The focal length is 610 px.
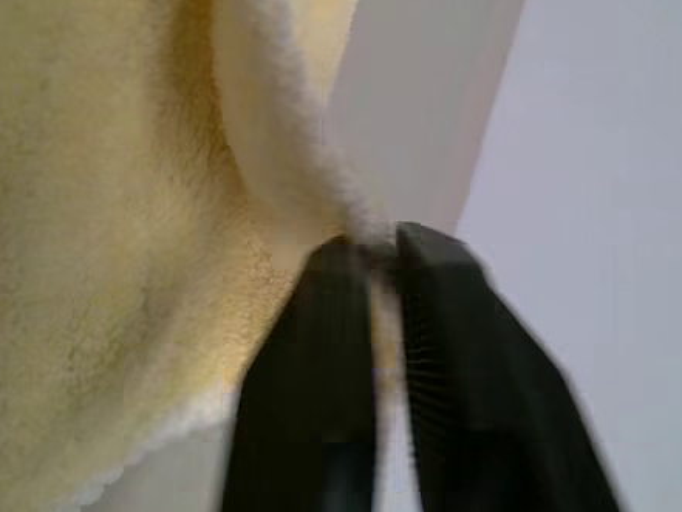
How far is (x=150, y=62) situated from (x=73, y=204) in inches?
0.86

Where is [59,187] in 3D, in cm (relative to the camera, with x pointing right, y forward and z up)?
(-3.6, 7.6, 0.9)

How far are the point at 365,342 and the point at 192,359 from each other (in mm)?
54

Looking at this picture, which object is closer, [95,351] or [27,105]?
[27,105]

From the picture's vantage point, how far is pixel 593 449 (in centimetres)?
6.8

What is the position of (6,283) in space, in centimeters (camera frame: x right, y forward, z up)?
(-4.2, 7.5, -0.4)

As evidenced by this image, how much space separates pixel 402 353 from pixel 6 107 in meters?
0.06

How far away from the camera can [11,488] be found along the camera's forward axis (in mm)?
88

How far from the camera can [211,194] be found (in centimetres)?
10.0

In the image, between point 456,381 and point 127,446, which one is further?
point 127,446

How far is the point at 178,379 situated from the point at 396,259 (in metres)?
0.05

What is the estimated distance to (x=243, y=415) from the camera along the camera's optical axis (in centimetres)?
6.5

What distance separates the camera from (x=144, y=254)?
9.5 cm

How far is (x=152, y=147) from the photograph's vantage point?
0.09 meters

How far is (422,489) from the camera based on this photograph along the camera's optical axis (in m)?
0.07

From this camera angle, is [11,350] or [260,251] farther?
[260,251]

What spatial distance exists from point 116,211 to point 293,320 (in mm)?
33

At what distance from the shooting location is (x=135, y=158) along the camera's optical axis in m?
0.09

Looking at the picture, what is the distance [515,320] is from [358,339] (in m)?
0.02

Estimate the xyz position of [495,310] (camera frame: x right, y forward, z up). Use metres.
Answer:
(0.019, 0.077, -0.007)

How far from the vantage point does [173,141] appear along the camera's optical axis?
0.09m
